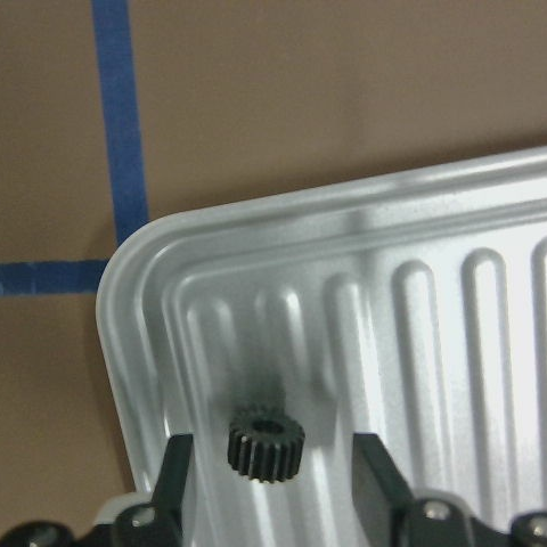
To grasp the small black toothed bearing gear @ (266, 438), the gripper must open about 20 millimeters.
